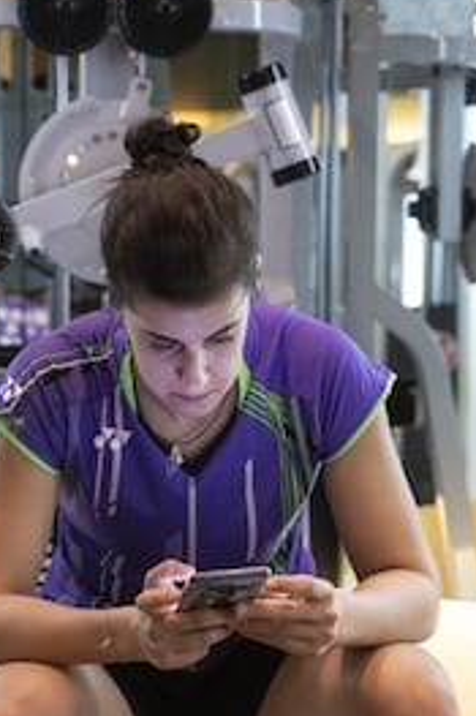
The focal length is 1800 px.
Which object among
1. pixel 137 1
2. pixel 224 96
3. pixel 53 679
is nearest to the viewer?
pixel 53 679

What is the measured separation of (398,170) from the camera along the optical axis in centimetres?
514

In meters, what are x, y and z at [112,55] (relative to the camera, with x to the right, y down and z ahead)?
(-0.20, -0.47, 2.84)

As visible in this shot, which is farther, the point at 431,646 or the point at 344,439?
the point at 431,646

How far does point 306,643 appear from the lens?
1.87 meters

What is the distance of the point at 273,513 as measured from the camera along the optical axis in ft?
6.88

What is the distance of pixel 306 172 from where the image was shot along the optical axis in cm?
266

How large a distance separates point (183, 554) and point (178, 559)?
14 millimetres

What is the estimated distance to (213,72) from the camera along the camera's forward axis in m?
5.85

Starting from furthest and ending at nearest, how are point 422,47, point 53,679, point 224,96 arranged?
point 224,96 > point 422,47 > point 53,679

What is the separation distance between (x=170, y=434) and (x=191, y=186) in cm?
31

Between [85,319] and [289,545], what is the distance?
1.21 feet

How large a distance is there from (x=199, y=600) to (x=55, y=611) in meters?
0.23

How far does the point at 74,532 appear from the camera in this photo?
2123 mm

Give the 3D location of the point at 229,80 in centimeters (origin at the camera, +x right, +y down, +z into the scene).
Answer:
(-3, -88, 582)

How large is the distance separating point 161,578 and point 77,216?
40.7 inches

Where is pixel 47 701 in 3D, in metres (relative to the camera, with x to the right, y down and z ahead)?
(-0.20, 0.37, 1.92)

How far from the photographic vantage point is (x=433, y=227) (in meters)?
4.16

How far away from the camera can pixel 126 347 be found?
2.12 m

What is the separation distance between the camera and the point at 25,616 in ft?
6.43

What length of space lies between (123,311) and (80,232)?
0.86 metres

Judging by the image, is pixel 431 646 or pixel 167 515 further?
pixel 431 646

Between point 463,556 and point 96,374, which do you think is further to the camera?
point 463,556
